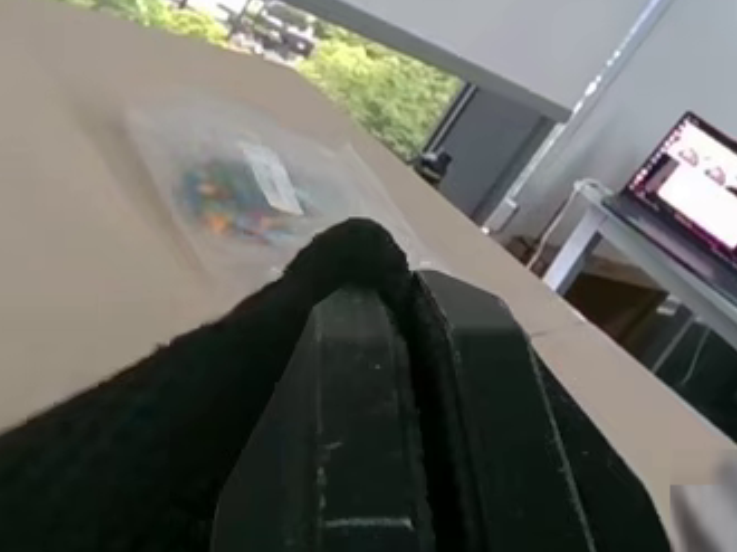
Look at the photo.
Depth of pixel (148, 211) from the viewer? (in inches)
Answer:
15.7 inches
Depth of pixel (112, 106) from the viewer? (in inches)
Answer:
18.5 inches
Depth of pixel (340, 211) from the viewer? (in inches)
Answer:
20.4 inches
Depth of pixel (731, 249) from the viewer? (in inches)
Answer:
51.4 inches
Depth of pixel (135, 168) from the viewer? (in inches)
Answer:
16.7 inches
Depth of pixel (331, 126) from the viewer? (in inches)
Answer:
28.7 inches
